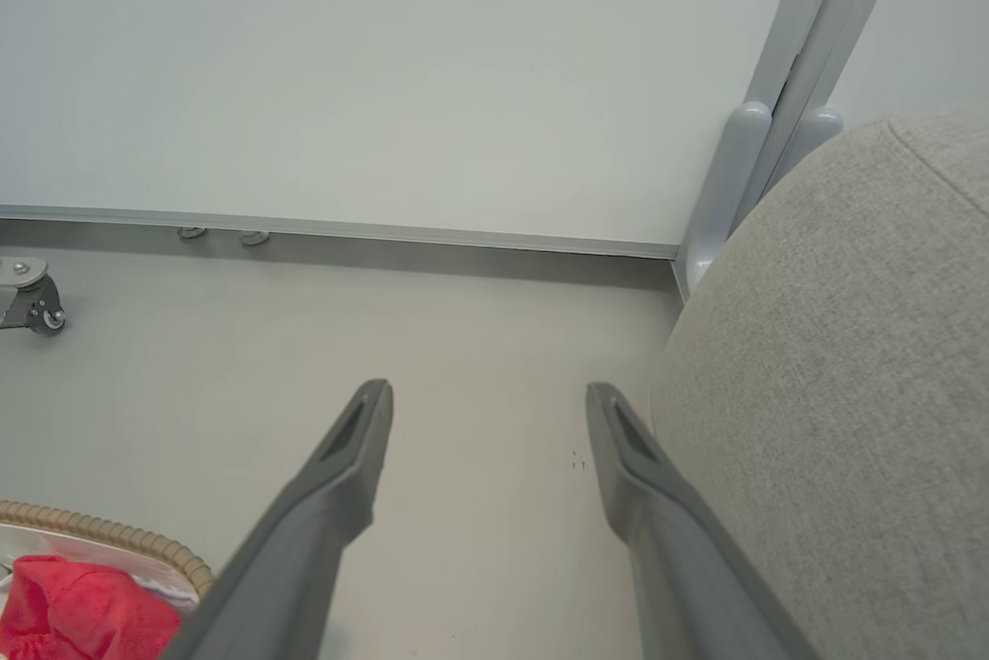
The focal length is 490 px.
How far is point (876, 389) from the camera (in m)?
0.156
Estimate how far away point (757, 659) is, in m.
0.054
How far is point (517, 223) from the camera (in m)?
0.561
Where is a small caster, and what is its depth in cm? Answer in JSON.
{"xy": [33, 313], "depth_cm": 52.0}
